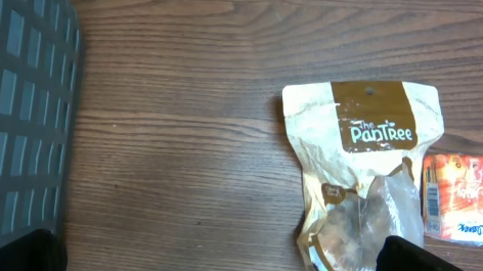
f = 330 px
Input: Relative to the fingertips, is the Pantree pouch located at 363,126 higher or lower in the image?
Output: higher
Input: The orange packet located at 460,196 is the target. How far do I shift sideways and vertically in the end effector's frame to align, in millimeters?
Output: right 214 mm / down 106 mm
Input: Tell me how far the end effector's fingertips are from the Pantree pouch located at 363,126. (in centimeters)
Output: 22.7 cm
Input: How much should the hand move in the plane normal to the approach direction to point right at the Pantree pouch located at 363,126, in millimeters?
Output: right 123 mm / down 46 mm
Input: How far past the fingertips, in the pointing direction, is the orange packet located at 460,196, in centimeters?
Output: 16.5 cm
